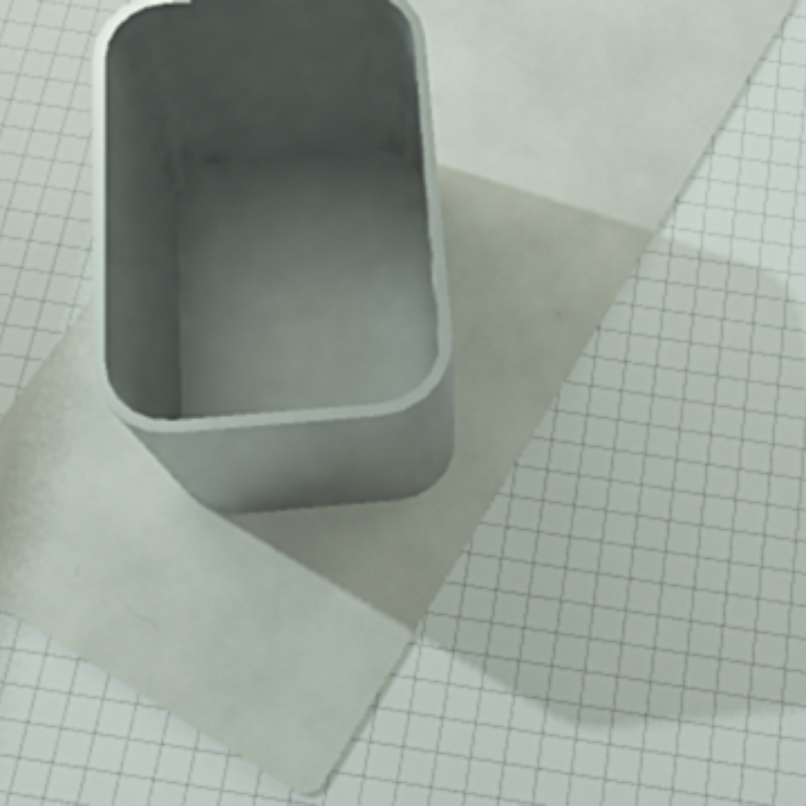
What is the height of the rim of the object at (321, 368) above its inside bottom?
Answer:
14.1 cm
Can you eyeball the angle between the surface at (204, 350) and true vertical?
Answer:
90°
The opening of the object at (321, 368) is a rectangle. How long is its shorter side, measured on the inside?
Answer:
13.1 cm
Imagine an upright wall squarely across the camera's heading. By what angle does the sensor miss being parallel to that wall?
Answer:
72°
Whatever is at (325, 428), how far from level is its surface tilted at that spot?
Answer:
88°
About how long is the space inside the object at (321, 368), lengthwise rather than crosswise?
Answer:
18.8 cm
